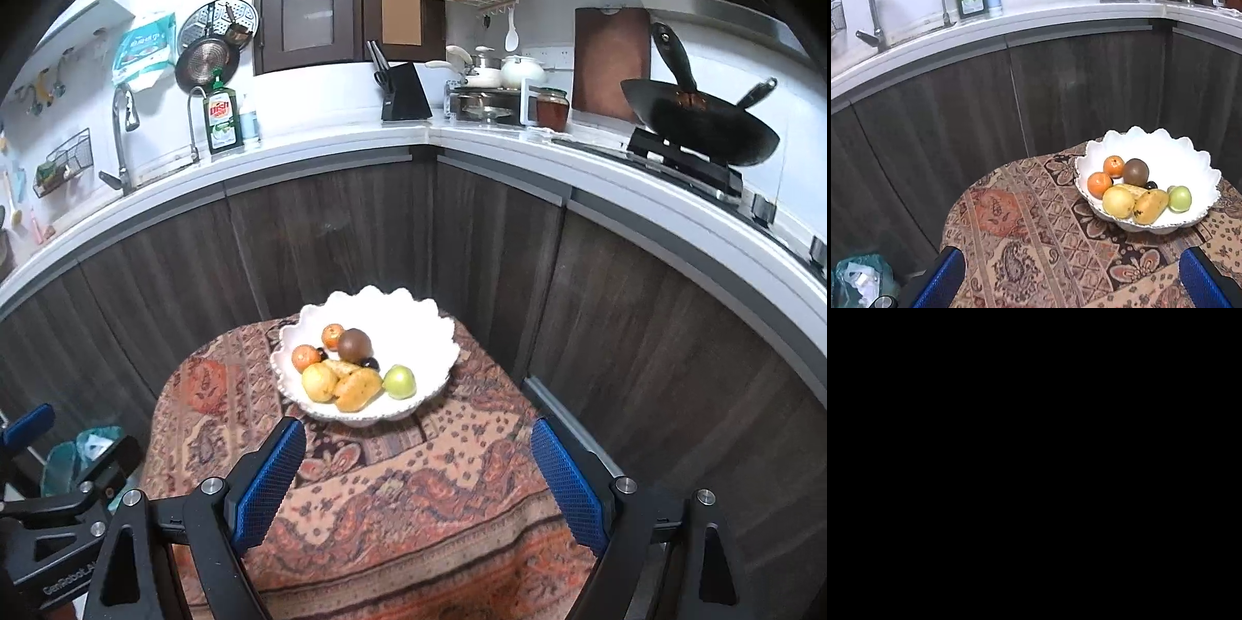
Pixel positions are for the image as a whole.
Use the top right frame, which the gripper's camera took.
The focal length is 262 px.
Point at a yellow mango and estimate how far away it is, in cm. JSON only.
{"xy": [1150, 206], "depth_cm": 42.6}
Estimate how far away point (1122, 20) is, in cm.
57.5
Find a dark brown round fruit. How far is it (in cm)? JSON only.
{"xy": [1136, 171], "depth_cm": 48.9}
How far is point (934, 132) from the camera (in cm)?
56.4
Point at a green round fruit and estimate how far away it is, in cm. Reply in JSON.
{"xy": [1179, 199], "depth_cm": 43.9}
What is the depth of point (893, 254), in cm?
71.4
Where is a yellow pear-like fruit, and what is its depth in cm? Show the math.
Position in the image: (1118, 201)
Edges: (1104, 194), (1133, 210)
Size in pixels = √((1133 - 1104)² + (210 - 194)²) = 33 px
Actual size ≈ 5.8 cm
Depth = focal length × actual size / size in pixels = 262 × 5.8 / 33 = 46.0 cm
